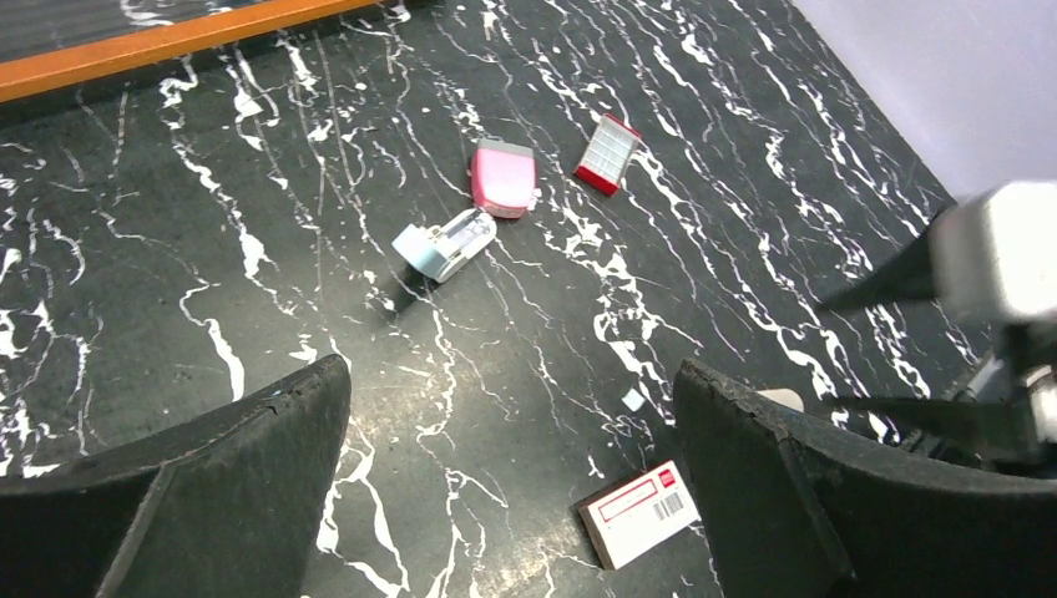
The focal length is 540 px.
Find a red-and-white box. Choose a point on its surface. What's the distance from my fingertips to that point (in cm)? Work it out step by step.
Where the fingertips would meet: at (510, 368), depth ≈ 14.9 cm
Red-and-white box: at (643, 511), depth ≈ 32.2 cm
Forward = object depth - fingertip depth = 32.2 - 14.9 = 17.3 cm
Right of the fingertips ≈ 7.7 cm
Down from the fingertips ≈ 10.6 cm
Distance = √(forward² + right² + down²) = √(17.3² + 7.7² + 10.6²) = 21.7 cm
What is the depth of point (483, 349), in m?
0.343
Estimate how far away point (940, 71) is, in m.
0.616
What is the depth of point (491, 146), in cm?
38.4
